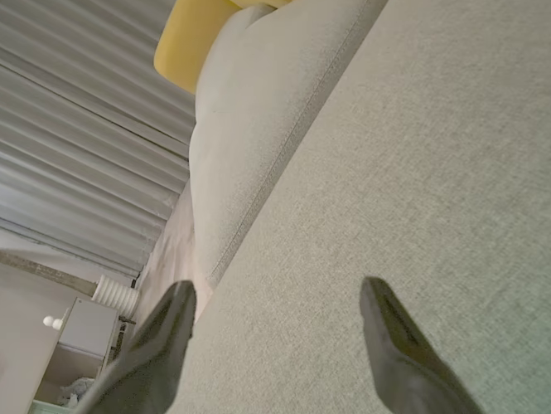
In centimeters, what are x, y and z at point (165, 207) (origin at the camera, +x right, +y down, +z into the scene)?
(-107.2, 0.7, 399.8)

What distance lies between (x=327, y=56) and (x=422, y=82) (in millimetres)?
368

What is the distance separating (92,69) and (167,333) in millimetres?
3889

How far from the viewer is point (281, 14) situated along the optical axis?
3.131 feet

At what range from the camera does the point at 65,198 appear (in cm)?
384.4

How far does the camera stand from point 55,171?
374.3 cm

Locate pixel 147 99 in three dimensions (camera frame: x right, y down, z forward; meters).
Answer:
(-1.102, -0.906, 3.632)

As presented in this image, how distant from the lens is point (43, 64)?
11.247 ft

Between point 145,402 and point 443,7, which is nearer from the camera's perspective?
point 145,402

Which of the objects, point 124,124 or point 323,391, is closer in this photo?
point 323,391

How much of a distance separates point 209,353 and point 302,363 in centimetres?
15.8

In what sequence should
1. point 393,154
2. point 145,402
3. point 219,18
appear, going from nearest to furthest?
point 145,402 < point 393,154 < point 219,18

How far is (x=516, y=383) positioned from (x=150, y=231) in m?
4.16

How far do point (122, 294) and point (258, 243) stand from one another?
3.41 meters

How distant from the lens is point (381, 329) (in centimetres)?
8.4

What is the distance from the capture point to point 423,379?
70 mm

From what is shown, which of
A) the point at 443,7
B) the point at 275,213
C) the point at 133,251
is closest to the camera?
the point at 443,7

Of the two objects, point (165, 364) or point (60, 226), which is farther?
point (60, 226)

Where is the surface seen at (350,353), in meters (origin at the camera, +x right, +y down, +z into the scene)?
(0.036, 0.070, 0.188)

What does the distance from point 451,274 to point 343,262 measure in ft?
0.24

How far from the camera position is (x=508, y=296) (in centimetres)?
13.9

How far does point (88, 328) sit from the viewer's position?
282.4 cm

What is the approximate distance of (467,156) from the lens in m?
0.19
